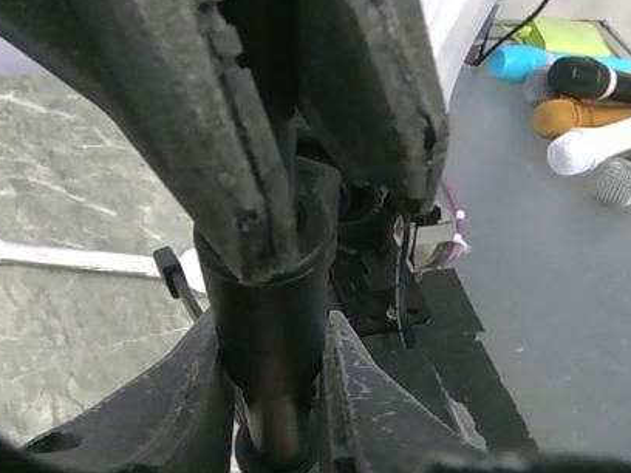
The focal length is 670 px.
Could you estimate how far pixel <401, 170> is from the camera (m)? 0.064 m
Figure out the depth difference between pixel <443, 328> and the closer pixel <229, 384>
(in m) 0.431 m
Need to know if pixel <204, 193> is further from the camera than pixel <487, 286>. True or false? false
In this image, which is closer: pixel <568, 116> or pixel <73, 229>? pixel <73, 229>
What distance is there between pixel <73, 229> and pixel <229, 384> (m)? 0.461 m
